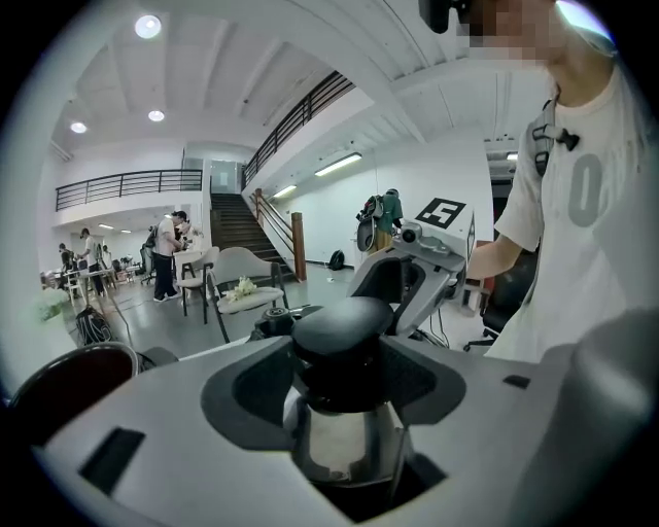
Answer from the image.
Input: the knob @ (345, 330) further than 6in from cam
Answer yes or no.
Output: No.
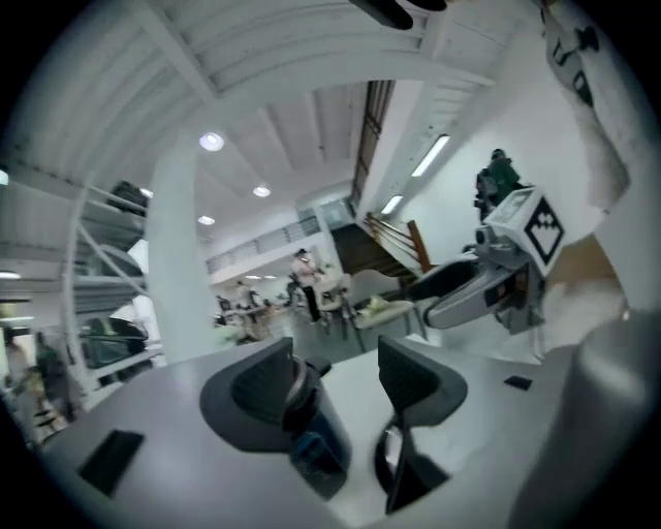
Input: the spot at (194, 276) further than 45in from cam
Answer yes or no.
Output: No.
